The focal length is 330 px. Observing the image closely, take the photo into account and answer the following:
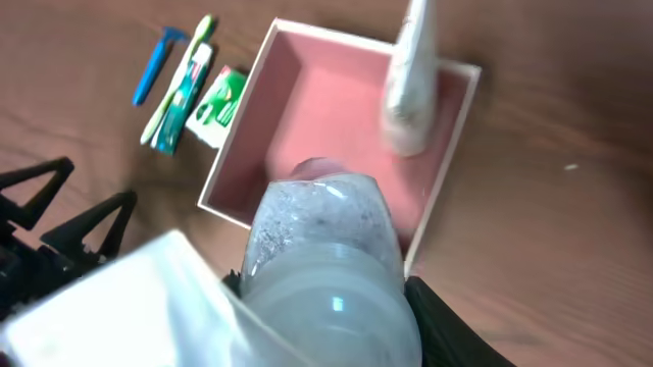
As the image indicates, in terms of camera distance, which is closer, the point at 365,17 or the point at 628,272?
the point at 628,272

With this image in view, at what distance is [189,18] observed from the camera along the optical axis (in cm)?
44.5

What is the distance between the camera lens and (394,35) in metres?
0.38

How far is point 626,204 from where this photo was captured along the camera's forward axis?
304 millimetres

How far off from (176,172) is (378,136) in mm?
254

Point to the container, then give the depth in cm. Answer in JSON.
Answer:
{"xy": [237, 133], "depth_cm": 31.5}

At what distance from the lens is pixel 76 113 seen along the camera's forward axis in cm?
46.6

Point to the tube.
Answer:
(409, 83)

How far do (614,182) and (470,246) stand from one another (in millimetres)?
144

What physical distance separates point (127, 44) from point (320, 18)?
28.1 centimetres

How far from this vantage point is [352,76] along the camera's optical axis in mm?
363

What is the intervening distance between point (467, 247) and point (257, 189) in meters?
0.23

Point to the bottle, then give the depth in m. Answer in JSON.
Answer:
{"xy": [327, 245], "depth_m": 0.083}

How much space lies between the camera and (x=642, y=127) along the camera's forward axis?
12.20 inches

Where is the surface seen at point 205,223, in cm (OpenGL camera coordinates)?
(-14.2, -5.0, -39.7)

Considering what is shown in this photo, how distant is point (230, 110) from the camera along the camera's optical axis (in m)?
0.38

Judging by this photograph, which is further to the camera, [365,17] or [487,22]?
[365,17]

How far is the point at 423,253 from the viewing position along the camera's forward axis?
0.34m

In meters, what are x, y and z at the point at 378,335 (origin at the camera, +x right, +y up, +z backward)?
(0.011, -0.032, -0.069)

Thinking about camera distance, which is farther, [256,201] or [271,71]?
[256,201]
